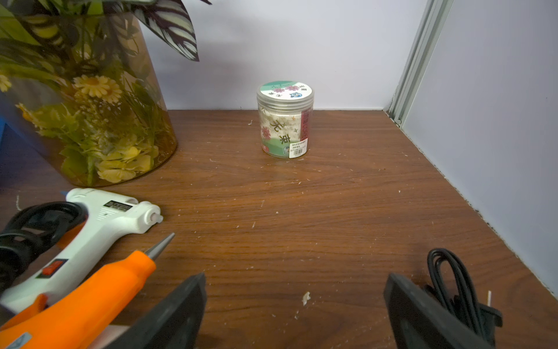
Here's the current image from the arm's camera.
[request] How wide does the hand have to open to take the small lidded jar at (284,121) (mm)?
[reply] 75 mm.
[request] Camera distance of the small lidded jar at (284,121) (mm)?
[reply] 278 mm.
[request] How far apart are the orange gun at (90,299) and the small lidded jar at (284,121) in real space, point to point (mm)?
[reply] 243 mm.
